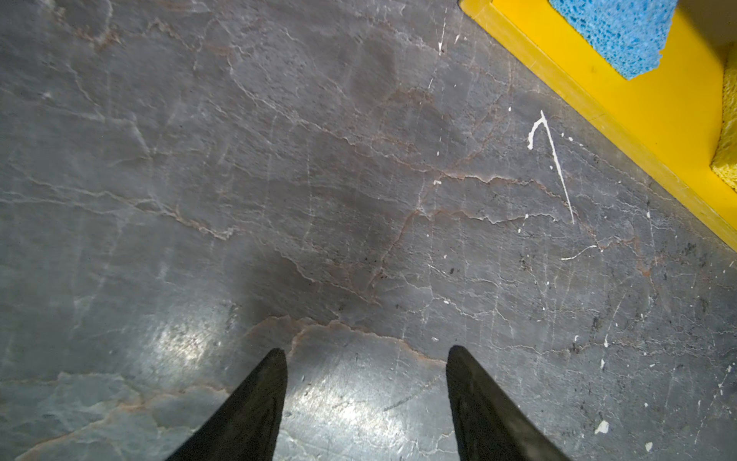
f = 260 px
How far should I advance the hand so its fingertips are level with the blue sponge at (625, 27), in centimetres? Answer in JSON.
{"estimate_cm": 11.2}
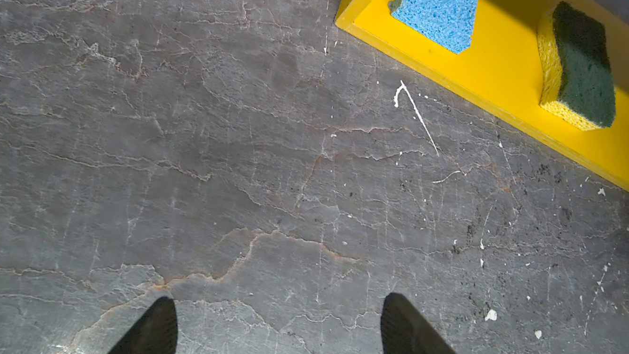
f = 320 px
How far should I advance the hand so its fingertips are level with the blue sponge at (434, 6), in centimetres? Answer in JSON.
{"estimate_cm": 23.5}
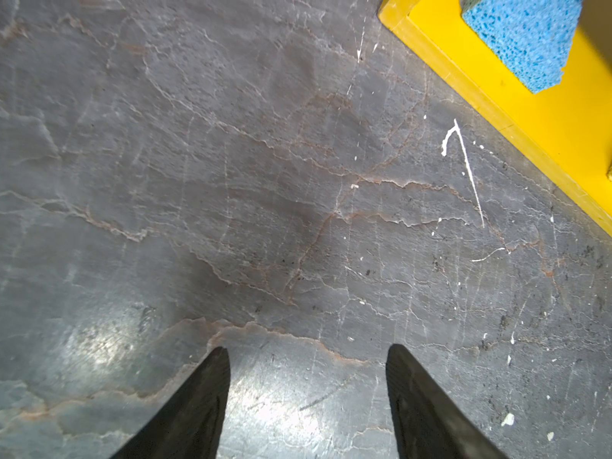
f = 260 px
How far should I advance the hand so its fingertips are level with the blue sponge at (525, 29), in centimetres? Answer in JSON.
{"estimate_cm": 12.1}
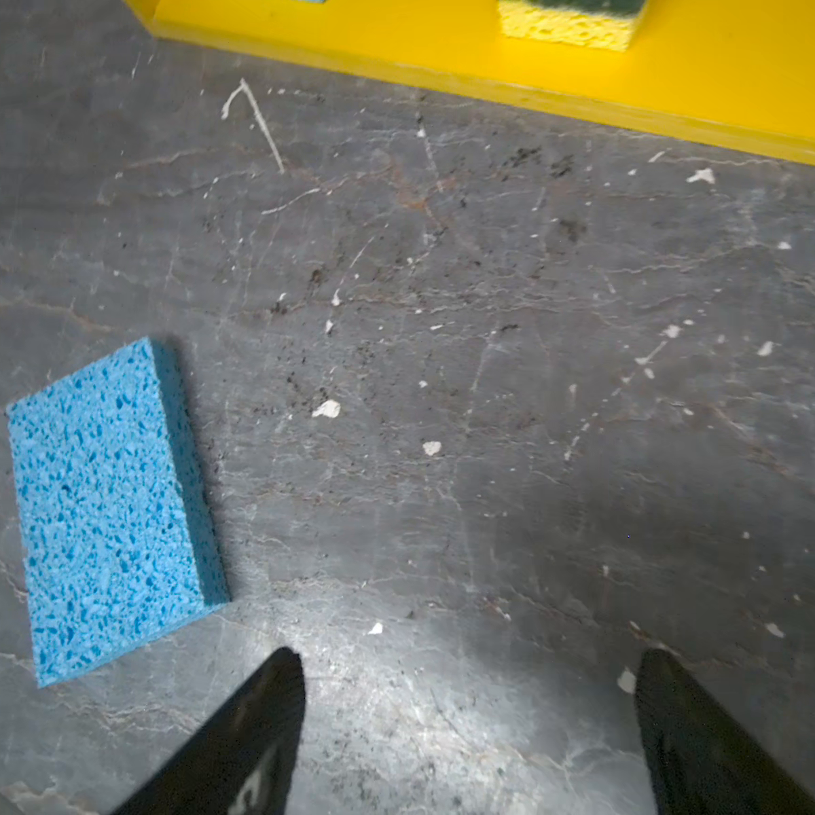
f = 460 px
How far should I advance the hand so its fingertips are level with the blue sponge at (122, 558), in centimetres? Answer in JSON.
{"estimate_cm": 8.5}
